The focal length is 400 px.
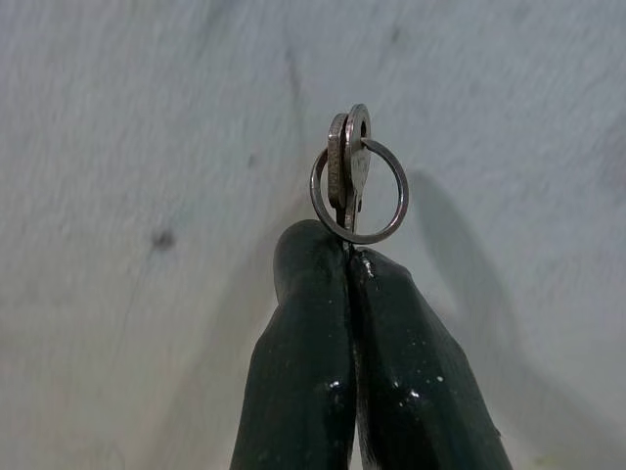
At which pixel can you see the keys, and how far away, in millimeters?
(349, 171), 104 millimeters

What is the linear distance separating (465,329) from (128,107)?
145mm

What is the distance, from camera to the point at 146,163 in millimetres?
120

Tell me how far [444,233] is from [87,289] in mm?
131

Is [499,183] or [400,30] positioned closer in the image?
[400,30]

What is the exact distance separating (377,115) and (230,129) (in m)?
0.042

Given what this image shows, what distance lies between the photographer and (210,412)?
19.1cm

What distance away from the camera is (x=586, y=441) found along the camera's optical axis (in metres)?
0.206

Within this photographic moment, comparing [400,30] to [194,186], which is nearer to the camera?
[400,30]

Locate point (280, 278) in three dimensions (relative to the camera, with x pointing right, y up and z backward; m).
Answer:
(-0.009, -0.011, -0.096)

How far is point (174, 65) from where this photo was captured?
0.344 ft

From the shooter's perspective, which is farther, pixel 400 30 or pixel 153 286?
pixel 153 286

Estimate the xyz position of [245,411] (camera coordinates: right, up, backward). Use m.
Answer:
(-0.011, -0.027, -0.061)

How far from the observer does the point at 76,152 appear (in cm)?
11.7

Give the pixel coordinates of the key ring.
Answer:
(357,193)

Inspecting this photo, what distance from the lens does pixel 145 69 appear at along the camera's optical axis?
105 millimetres

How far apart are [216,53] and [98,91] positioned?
0.034 meters

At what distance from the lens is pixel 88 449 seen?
207 millimetres

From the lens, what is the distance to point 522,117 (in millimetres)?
116
